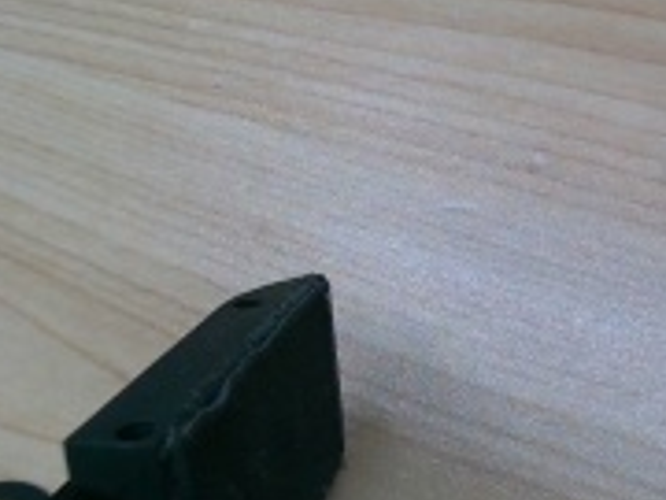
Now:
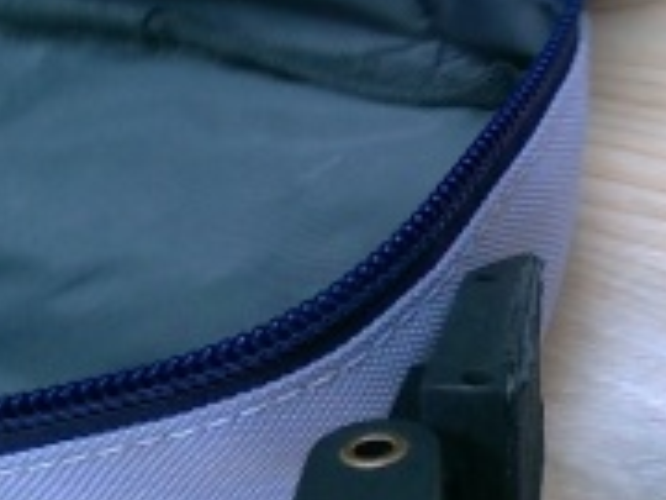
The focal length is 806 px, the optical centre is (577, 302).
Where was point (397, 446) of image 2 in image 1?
on the gripper
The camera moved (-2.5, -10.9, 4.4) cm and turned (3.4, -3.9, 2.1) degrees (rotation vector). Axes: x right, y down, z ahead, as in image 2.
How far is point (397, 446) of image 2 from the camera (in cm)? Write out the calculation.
In image 1: it moves with the camera, so can't triangulate
Estimated depth ≈ 7.2 cm
